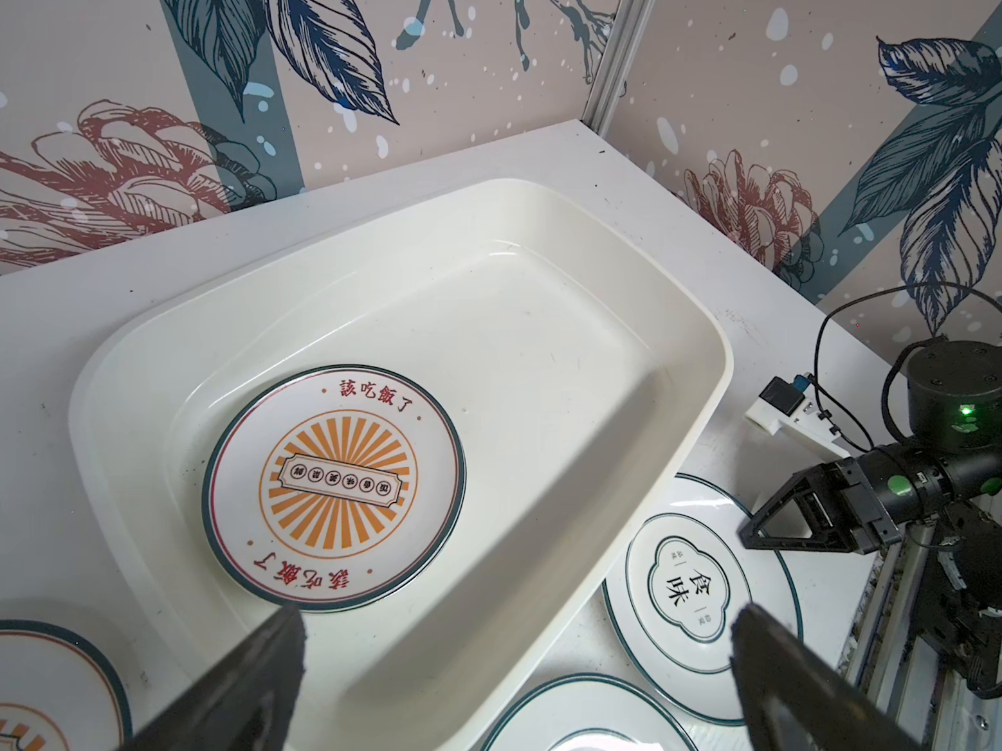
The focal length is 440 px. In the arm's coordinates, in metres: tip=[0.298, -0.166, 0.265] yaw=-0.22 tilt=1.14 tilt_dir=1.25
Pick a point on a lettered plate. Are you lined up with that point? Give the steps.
Lettered plate: at (684, 577)
Going straight down, the gripper lands at: (433, 702)
Error right in the image ≈ 0.206 m
Error up in the image ≈ 0.083 m
Image right, in the arm's axes = (cos(yaw), sin(yaw)) = (cos(-0.22), sin(-0.22)) = (0.976, -0.218)
Image up, in the arm's axes = (-sin(yaw), cos(yaw)) = (0.218, 0.976)
Move = error right * image right + error up * image up = 0.206 * (0.976, -0.218) + 0.083 * (0.218, 0.976) = (0.219, 0.036) m
Goal = tip + move = (0.298, -0.166) + (0.219, 0.036) = (0.517, -0.130) m
Length of the move = sqrt(0.219^2 + 0.036^2) = 0.222 m
Lined up (within 0.02 m)? 0.222 >= 0.02, so no
